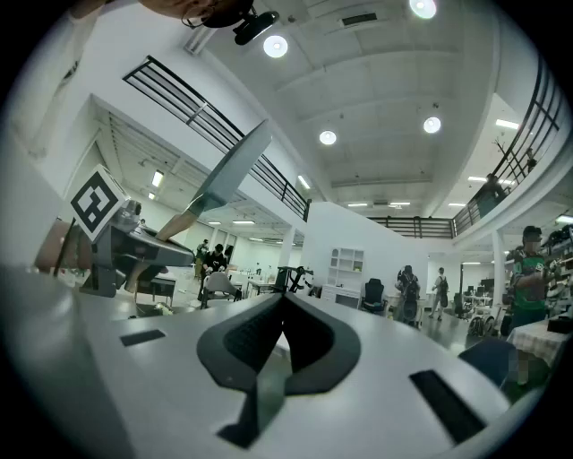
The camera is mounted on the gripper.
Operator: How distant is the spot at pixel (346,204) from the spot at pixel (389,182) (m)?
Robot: 2.74
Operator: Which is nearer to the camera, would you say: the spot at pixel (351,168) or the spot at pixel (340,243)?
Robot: spot at pixel (340,243)
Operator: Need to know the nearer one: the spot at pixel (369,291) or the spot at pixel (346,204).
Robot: spot at pixel (369,291)
